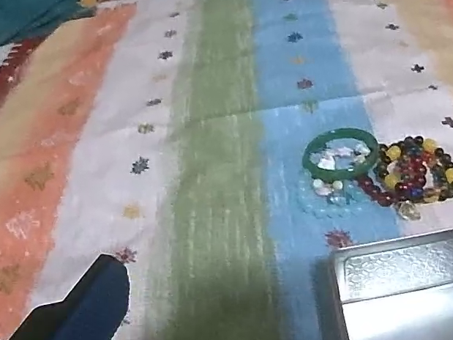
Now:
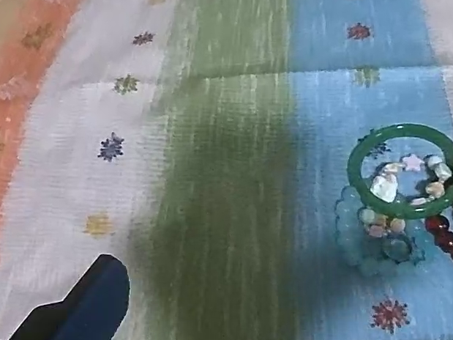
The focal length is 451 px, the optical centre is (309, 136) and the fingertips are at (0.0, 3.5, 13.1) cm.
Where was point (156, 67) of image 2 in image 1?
[165, 117]
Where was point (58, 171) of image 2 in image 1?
[99, 184]
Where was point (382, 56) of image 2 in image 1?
[320, 95]
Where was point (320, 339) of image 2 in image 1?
[292, 255]
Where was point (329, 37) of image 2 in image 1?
[284, 88]
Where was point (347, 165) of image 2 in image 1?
[301, 158]
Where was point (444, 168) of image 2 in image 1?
[366, 149]
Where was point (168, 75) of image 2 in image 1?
[175, 120]
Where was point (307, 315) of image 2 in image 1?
[282, 243]
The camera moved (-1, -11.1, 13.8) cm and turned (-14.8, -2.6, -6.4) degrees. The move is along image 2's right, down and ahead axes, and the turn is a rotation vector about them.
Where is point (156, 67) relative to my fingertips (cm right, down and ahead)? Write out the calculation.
Same point in image 1: (165, 117)
Lens distortion: small
With the camera's turn undone = (165, 117) rotated by (14.8, 2.6, 6.4) degrees = (190, -18)
Disparity in y = -18 - 67 = -85 px
Pixels from centre = -18 - 136 = -154 px
Depth = (focal length · move down - pixels from centre · move ahead) / disparity = (451 · (-11.1) - (-154) · 13.8) / (-85) = (-5006.1 - (-2125.2)) / (-85) = -2880.9 / (-85) = 33.9 cm
Right of the camera ≈ -12.1 cm
Down from the camera ≈ -5.4 cm
From the fingertips = (right, down, depth) - fingertips = (-12.1, -5.4, 33.9) - (0.0, 3.5, 13.1) = (-12.1, -8.9, 20.8) cm
Between the fingers? no
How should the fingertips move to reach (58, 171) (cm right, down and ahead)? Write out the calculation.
Same point in image 1: (99, 184)
Lens distortion: significant, but it mostly cancels in the depth
With the camera's turn undone = (99, 184) rotated by (14.8, 2.6, 6.4) degrees = (124, 45)
Disparity in y = 45 - 171 = -126 px
Pixels from centre = 45 - 136 = -91 px
Depth = (focal length · move down - pixels from centre · move ahead) / disparity = (451 · (-11.1) - (-91) · 13.8) / (-126) = (-5006.1 - (-1255.8)) / (-126) = -3750.3 / (-126) = 29.8 cm
Right of the camera ≈ -18.7 cm
Down from the camera ≈ 2.7 cm
From the fingertips = (right, down, depth) - fingertips = (-18.7, 2.7, 29.8) - (0.0, 3.5, 13.1) = (-18.7, -0.8, 16.7) cm
Between the fingers? no
